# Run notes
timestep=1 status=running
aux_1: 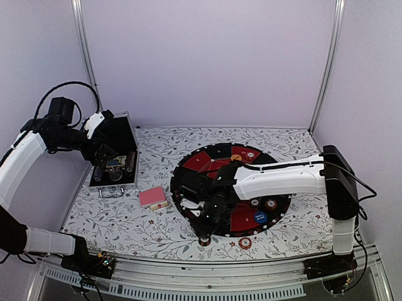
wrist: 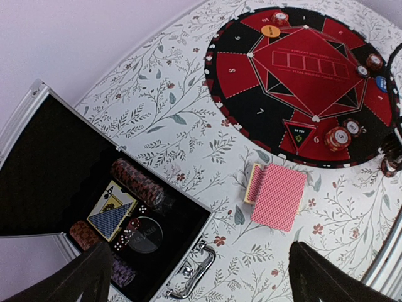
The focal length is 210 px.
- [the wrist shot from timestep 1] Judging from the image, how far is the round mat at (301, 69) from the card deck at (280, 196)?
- roughly 28.7cm
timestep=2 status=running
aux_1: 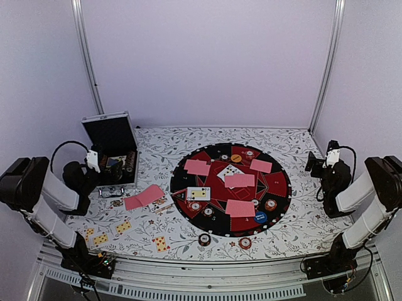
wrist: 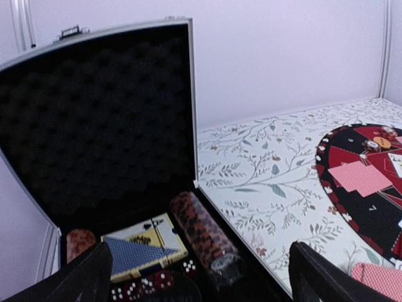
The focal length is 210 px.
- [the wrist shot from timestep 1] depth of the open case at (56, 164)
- roughly 24.7cm
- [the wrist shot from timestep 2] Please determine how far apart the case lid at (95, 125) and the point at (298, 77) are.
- roughly 54.8cm
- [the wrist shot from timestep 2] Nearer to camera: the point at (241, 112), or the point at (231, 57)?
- the point at (231, 57)
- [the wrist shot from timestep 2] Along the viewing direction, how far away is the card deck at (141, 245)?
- roughly 21.7cm
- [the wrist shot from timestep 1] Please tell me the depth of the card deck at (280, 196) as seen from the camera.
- roughly 29.4cm
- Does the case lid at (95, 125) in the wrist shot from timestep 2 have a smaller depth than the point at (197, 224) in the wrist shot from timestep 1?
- yes
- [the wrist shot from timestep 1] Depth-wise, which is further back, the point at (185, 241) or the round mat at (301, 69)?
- the round mat at (301, 69)
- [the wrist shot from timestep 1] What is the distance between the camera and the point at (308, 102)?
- roughly 37.8cm
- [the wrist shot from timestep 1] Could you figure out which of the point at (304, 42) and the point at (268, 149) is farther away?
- the point at (304, 42)
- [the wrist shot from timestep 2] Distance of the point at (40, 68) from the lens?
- roughly 13.3cm
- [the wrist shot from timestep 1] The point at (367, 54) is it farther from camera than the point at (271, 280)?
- yes
